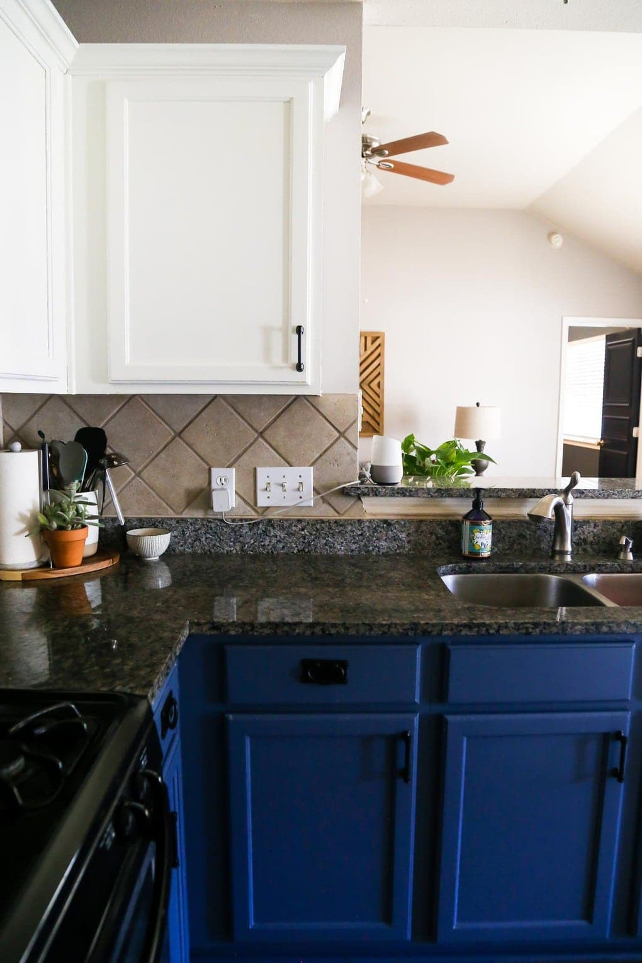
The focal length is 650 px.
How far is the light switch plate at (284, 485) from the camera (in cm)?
190.0
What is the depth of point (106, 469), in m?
1.763
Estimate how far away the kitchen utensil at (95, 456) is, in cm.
178.1
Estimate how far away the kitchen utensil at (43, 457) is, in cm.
170.5
